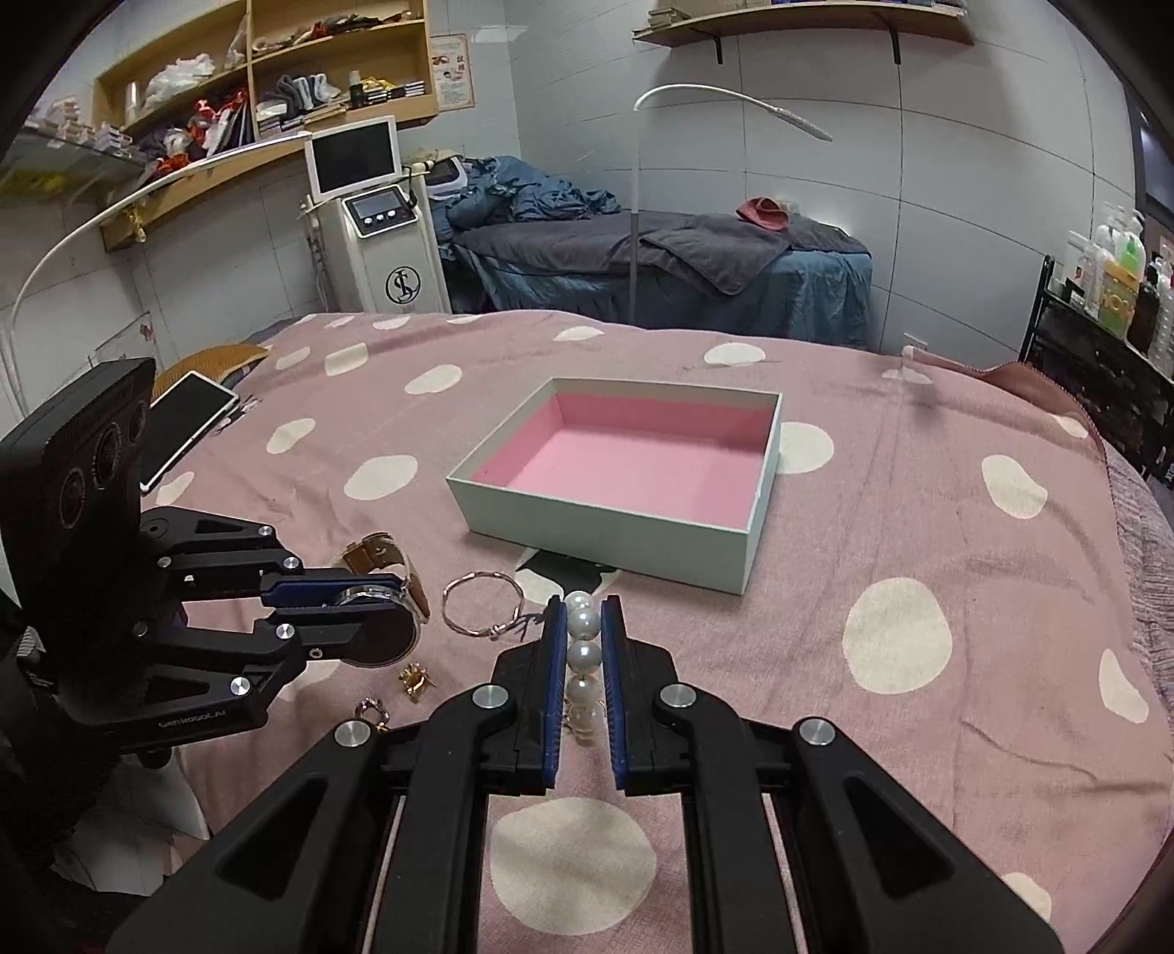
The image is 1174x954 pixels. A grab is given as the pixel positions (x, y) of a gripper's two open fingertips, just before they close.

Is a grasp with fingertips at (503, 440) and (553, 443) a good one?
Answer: Yes

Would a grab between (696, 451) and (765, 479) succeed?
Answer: No

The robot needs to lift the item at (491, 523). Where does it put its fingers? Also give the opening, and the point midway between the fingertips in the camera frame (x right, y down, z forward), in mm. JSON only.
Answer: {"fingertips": [[725, 488], [803, 524]], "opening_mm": 58, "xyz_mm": [107, 7, 259]}

